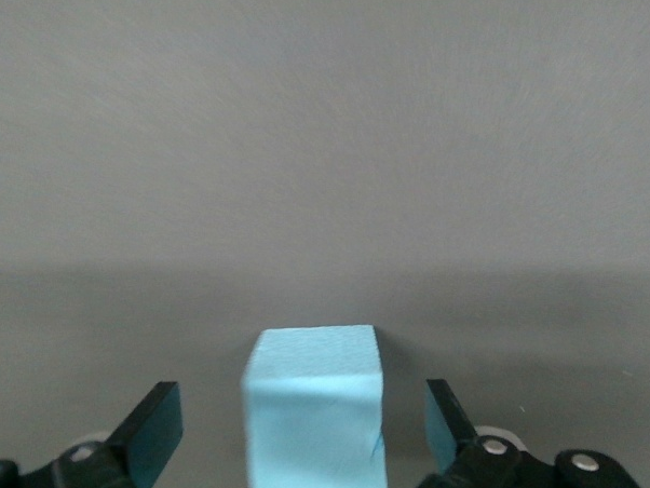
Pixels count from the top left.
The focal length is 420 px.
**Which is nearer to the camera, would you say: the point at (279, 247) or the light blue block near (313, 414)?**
The light blue block near (313, 414).

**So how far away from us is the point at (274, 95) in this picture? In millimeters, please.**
208 mm.

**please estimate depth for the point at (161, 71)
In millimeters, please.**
212 mm.

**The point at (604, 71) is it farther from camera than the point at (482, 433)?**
Yes.

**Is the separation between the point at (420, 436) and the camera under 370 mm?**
Yes.

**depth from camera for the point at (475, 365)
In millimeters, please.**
222 mm.

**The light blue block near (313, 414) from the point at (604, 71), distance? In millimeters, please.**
208 mm.

